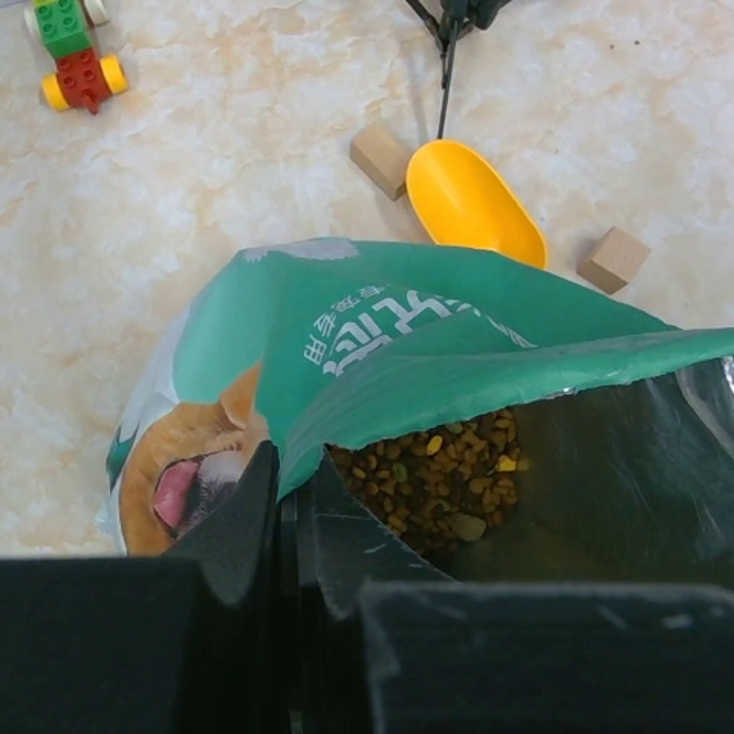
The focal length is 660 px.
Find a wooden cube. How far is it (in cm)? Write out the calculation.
Position in the image: (612, 263)
Edge pixels: (594, 248), (634, 275)
Size in pixels = sqrt((634 - 594)**2 + (275 - 248)**2) = 48 px
True size ~ 3.3 cm
Distance from the camera = focal length * true size / size in pixels = 660 * 3.3 / 48 = 45.4 cm
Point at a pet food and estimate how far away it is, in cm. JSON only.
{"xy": [409, 482], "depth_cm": 23.9}
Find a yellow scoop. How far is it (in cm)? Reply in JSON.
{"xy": [473, 214], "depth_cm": 44.0}
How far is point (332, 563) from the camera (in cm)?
8.0
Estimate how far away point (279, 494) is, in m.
0.11
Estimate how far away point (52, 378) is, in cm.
49.2
